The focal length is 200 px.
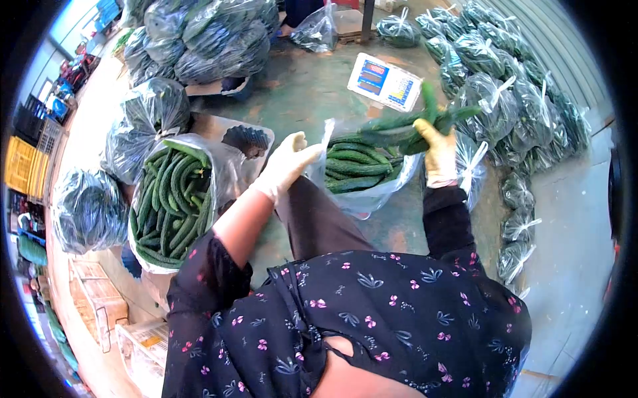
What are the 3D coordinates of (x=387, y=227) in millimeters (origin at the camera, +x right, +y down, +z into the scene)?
(328, 149, 865)

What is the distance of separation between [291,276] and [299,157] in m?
0.197

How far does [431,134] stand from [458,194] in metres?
0.122

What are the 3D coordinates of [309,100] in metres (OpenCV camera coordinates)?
(-0.026, -0.498, 1.006)

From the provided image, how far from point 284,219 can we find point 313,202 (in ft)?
0.253

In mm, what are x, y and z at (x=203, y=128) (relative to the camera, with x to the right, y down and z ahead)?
(-531, -316, 839)

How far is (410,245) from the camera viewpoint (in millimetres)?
826

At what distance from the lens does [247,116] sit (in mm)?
1016

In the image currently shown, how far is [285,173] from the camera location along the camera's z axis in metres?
0.327

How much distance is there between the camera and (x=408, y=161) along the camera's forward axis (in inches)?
22.13

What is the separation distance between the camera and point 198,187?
2.407ft

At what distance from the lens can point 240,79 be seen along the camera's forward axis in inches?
34.93

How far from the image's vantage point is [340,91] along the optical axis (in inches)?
39.68

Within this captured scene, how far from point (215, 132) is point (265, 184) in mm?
687

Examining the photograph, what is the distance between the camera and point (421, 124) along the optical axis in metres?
0.306

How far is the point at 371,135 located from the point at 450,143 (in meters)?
0.162

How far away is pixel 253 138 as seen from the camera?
888mm
